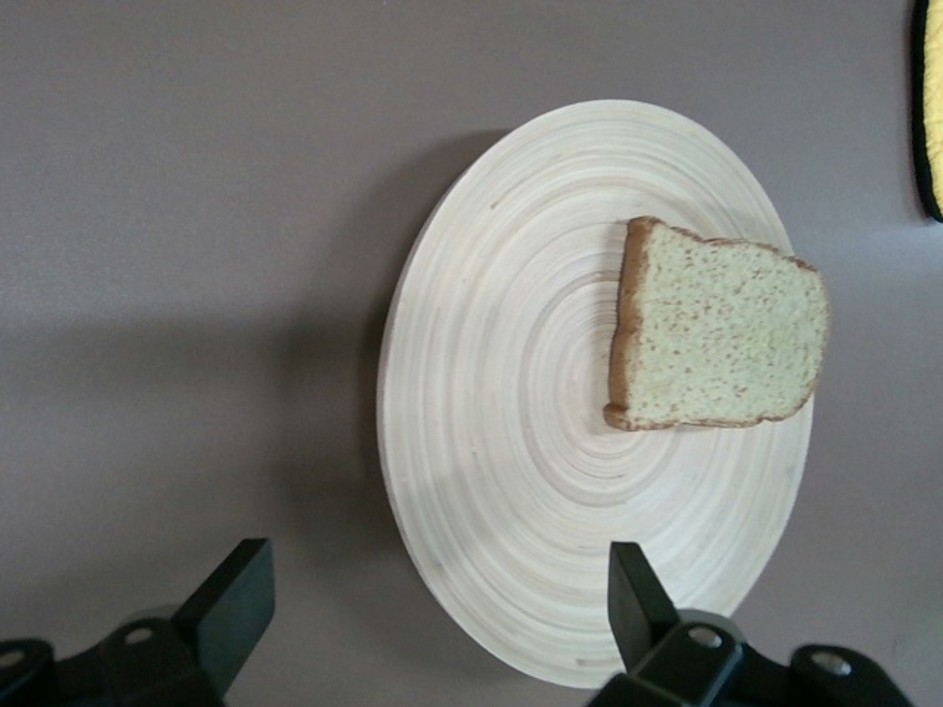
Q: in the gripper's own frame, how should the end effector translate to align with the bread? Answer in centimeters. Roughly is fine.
That's 15 cm to the right and 7 cm up.

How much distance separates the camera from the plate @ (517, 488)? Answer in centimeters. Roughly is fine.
About 29 cm.

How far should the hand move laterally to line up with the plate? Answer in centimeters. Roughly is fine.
Approximately 3 cm to the right.

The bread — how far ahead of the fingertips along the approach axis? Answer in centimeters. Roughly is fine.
I'd say 17 cm.

